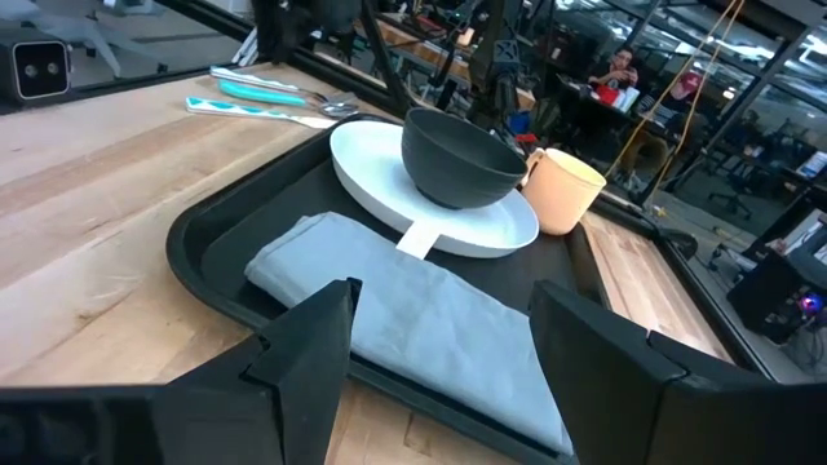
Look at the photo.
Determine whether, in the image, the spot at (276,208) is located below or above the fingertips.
The spot at (276,208) appears above the fingertips in the image.
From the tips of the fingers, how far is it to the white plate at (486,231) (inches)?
13.9 inches, roughly.
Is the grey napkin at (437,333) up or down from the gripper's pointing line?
The gripper should go down.
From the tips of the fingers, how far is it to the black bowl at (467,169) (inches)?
12.4 inches, roughly.
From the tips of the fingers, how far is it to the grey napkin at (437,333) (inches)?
8.2 inches, roughly.
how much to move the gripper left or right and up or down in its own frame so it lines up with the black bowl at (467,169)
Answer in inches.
It's 1.7 inches to the right and 1.3 inches down.
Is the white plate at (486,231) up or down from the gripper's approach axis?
The gripper should go down.
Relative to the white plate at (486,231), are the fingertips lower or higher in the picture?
In the picture, the fingertips appear lower than the white plate at (486,231).
